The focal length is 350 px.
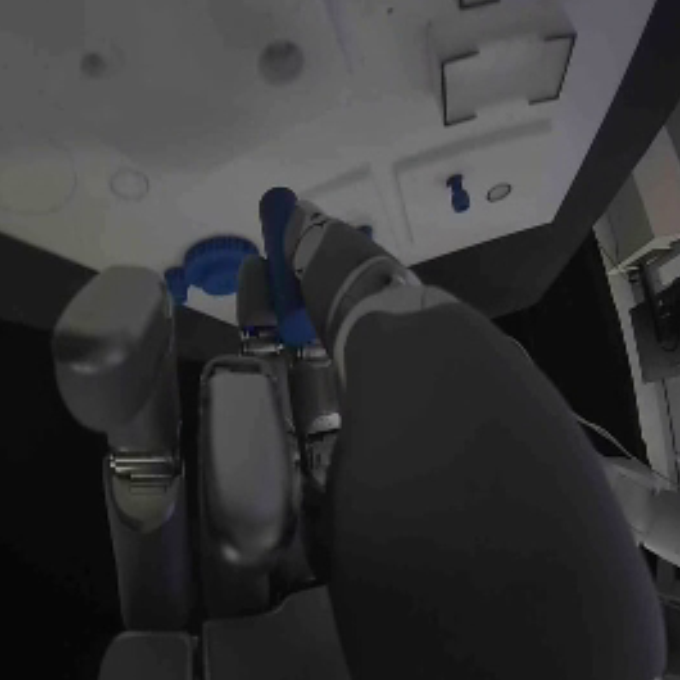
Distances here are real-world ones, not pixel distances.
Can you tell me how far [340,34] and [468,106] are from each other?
0.227 feet

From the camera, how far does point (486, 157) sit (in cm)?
21.2

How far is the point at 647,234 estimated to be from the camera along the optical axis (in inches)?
40.65

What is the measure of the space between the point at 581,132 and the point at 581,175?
6.7cm

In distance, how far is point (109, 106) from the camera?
0.387ft

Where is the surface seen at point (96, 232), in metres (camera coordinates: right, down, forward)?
(-0.159, -0.058, 0.193)

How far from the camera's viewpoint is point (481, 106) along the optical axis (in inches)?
6.09

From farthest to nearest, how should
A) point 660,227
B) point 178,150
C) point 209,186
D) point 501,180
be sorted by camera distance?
point 660,227, point 501,180, point 209,186, point 178,150

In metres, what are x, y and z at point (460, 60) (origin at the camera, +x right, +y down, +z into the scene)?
(0.050, -0.099, 0.128)

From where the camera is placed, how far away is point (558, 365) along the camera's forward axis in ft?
4.032

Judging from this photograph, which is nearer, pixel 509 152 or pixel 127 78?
pixel 127 78

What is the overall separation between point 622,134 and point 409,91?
0.199 meters

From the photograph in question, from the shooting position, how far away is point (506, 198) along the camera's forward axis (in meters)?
0.268

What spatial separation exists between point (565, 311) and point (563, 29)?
141.0cm

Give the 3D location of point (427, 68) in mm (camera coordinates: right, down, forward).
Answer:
(41, -111, 153)

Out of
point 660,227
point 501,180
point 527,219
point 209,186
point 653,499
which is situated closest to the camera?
point 209,186

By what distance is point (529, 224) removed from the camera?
1.079 ft

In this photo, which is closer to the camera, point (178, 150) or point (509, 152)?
point (178, 150)

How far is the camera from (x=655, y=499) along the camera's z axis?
1.206 ft

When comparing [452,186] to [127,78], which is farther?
[452,186]

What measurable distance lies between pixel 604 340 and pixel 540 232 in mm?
1229

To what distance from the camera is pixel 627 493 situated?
407 mm

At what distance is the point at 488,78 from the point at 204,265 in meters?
0.209
